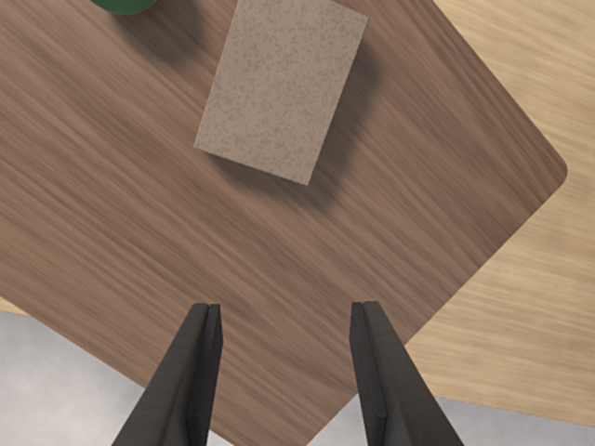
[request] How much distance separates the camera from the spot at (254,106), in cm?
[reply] 35.2 centimetres
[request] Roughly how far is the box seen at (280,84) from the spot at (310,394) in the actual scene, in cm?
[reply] 31.7 centimetres
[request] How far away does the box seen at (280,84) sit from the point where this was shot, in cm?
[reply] 35.1 centimetres
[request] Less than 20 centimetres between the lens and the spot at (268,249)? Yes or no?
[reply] No
